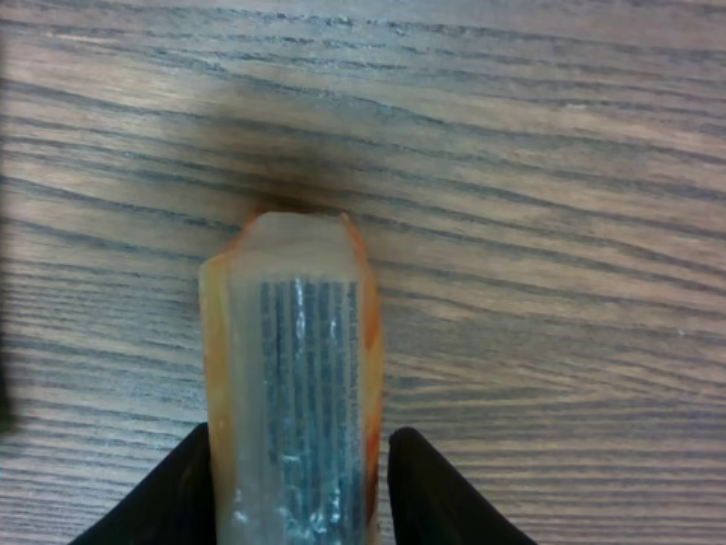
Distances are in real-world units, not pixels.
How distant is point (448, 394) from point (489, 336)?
1.9 centimetres

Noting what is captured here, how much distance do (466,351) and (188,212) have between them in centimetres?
8.0

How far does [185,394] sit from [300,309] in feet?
0.227

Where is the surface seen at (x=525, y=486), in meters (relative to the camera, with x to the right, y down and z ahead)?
(0.046, 0.062, 0.146)

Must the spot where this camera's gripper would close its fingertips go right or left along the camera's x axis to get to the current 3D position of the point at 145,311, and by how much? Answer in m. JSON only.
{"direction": "left", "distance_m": 0.044}

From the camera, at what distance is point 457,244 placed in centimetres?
12.6

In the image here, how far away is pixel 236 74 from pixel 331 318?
0.221 feet

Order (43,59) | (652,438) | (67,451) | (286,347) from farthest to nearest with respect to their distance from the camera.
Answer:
1. (652,438)
2. (67,451)
3. (43,59)
4. (286,347)

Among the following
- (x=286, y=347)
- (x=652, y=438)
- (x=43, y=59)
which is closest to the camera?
(x=286, y=347)

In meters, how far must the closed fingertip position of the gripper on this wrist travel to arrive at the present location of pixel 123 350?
0.059

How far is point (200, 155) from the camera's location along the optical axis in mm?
112

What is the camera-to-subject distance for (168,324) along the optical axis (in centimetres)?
12.0

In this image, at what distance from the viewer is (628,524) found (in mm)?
155

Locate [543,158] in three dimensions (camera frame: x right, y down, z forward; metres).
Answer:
(0.044, -0.028, 0.124)

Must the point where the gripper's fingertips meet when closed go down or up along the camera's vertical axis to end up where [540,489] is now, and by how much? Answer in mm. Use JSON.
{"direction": "down", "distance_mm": 28}

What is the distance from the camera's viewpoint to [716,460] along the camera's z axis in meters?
0.154

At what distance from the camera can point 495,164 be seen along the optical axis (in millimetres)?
123

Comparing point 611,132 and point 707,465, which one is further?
point 707,465

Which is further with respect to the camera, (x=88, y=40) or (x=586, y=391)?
(x=586, y=391)

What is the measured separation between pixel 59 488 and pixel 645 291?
0.545ft

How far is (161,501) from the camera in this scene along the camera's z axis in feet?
0.201

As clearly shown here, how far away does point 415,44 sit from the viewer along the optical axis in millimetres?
114

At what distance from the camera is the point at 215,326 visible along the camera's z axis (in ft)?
0.239

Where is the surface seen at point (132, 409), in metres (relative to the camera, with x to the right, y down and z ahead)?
(-0.061, 0.036, 0.123)

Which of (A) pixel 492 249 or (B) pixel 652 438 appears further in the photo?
(B) pixel 652 438

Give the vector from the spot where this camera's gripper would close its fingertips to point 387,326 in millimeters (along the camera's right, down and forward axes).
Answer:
(16, -21, 34)

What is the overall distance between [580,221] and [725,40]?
0.172ft
